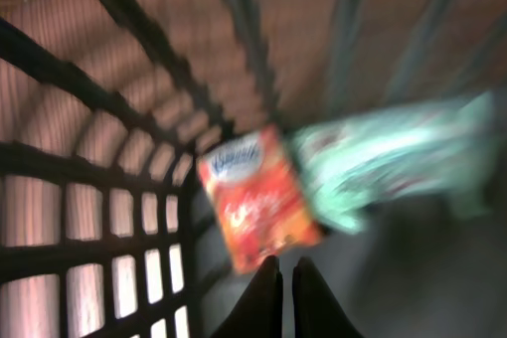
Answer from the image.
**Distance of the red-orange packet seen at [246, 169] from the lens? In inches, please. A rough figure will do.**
The camera is 7 in from the red-orange packet seen at [246, 169].

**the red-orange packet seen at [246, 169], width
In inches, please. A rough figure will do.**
Roughly 2 in.

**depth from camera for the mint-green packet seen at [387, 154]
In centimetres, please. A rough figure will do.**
About 18 cm.

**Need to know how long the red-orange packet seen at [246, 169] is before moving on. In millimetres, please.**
I make the red-orange packet seen at [246, 169] about 69 mm.

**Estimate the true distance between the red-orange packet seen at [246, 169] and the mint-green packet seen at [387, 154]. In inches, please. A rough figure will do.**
It comes to 3 in.

